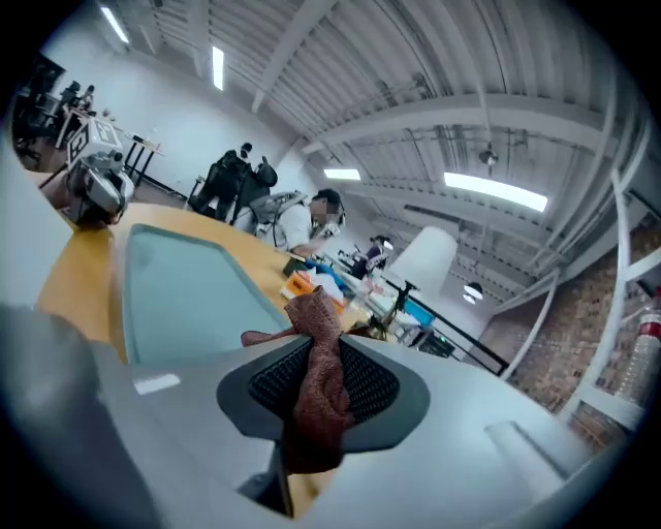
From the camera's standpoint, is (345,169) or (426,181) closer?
(426,181)

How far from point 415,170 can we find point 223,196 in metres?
3.300

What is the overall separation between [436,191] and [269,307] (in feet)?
11.825

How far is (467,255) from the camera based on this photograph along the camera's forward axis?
10.468 ft

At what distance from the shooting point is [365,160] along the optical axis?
315.7 cm

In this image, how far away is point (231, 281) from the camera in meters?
0.306

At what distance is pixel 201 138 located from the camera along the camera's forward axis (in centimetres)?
243.8

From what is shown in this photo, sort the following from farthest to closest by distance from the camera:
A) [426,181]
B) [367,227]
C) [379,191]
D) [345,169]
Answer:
[367,227] > [379,191] > [345,169] > [426,181]

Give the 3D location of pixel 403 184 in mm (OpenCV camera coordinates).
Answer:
(1714, -1699, 3139)

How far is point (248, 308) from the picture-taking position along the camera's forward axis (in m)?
0.263

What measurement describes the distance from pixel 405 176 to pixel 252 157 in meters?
3.661

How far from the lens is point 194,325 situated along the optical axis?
157 mm

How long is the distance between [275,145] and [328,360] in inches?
188.11

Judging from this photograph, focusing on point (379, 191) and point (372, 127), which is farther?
point (379, 191)

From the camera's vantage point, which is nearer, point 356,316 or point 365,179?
point 356,316

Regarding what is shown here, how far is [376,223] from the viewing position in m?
5.222

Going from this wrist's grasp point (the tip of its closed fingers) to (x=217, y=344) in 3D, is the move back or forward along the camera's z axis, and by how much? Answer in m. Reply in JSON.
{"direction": "forward", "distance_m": 0.052}

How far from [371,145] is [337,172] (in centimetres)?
112.6

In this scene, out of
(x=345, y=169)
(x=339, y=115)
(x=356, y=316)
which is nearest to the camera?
(x=356, y=316)

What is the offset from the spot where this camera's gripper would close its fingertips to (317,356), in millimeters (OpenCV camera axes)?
(0, 12, -13)

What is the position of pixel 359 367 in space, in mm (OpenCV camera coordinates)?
(18, 62, 78)

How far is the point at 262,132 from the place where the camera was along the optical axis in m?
3.158

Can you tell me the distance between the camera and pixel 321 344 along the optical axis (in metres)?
0.098

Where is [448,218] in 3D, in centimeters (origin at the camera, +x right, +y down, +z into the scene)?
(262.3, -88.5, 283.0)

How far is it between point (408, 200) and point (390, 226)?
1792mm

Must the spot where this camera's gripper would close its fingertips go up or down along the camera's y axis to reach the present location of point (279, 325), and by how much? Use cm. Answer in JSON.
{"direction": "down", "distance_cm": 7.0}

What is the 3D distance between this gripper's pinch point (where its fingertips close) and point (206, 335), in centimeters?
16.4
